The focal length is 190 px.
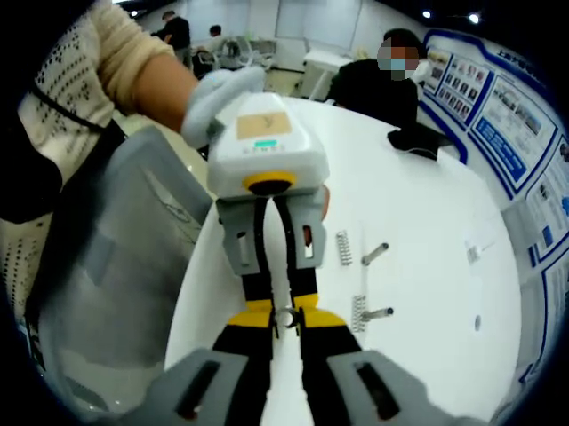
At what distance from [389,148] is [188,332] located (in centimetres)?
61.9

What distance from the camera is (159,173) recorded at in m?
0.208

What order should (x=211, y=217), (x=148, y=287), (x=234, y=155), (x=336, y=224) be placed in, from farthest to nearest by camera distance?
(x=336, y=224)
(x=211, y=217)
(x=148, y=287)
(x=234, y=155)

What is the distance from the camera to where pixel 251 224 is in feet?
0.457

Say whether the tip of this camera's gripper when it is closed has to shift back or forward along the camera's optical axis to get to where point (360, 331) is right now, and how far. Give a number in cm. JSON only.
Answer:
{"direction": "forward", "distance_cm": 8.0}

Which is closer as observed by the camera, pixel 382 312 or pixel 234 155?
pixel 234 155

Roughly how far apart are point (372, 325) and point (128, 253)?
33.7 centimetres

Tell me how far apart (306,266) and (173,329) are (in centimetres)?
19.6

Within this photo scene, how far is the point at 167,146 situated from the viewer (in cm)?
20.0

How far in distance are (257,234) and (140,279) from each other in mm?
189

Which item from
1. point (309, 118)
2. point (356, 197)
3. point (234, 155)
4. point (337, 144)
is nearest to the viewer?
point (234, 155)

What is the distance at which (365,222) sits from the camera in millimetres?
305

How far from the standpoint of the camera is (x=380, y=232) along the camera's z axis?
297 millimetres

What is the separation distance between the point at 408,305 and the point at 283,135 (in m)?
0.300

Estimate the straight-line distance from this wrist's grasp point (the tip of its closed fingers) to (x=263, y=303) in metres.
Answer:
0.027

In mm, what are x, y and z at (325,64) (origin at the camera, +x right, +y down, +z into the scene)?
(362, -1477, 1305)

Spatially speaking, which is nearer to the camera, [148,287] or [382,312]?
[382,312]

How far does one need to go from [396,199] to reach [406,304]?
0.220 metres

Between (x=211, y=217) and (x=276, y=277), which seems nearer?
(x=276, y=277)

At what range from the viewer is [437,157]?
1.725ft

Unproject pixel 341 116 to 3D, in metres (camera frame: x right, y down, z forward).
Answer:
(0.175, -0.333, 0.526)

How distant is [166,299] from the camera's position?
0.751 feet

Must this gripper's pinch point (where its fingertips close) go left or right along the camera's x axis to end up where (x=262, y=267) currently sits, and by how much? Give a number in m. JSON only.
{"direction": "left", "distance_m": 0.024}

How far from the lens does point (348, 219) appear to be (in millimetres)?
303

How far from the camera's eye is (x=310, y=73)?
77.84 inches

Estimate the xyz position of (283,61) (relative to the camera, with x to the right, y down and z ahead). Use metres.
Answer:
(-0.107, -3.550, 3.111)

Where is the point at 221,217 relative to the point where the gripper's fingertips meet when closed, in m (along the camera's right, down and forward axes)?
(-0.055, -0.063, 0.013)
